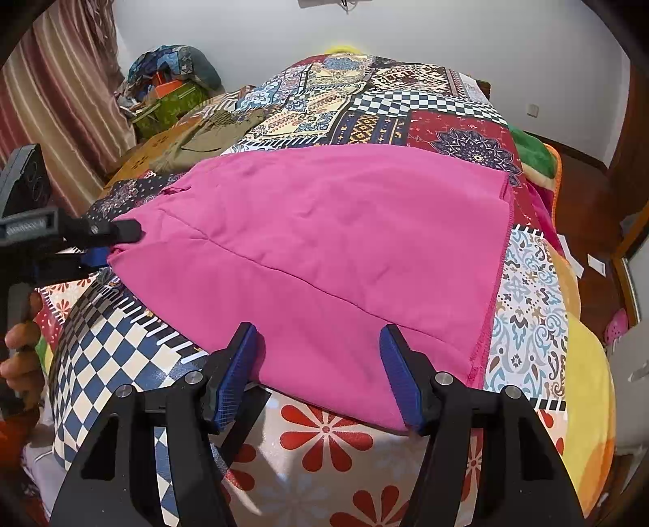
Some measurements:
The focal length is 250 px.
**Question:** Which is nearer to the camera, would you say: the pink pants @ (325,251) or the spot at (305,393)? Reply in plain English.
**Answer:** Depth-wise, of the pink pants @ (325,251) and the spot at (305,393), the nearer is the spot at (305,393).

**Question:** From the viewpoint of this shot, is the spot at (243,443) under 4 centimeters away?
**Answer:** no

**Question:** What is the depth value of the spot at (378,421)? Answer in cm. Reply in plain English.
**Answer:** The depth of the spot at (378,421) is 8.8 centimeters.

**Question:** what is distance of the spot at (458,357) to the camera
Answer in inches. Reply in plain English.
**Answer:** From the lens, the spot at (458,357) is about 3.9 inches away.

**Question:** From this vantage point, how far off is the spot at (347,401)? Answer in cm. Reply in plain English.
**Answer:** From the viewpoint of this photo, the spot at (347,401) is 9.4 centimeters away.

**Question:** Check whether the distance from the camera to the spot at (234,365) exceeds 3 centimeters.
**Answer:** yes

